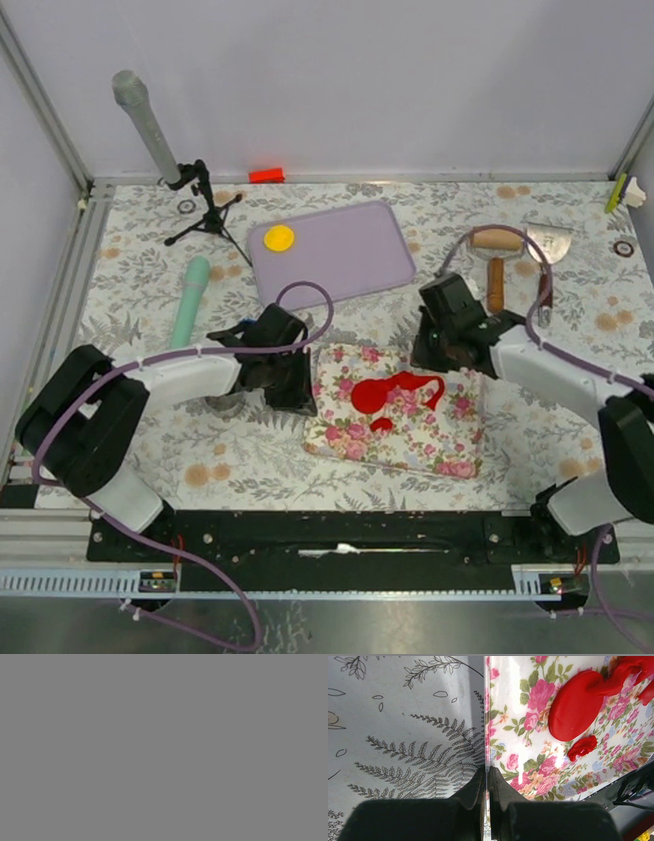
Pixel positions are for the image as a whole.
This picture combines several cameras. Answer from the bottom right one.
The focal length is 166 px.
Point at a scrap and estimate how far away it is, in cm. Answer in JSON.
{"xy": [582, 747], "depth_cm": 18.7}
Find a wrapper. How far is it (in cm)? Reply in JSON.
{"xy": [574, 714], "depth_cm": 14.8}
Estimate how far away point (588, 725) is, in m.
0.165
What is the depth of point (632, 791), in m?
0.350
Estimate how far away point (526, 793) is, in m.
0.197
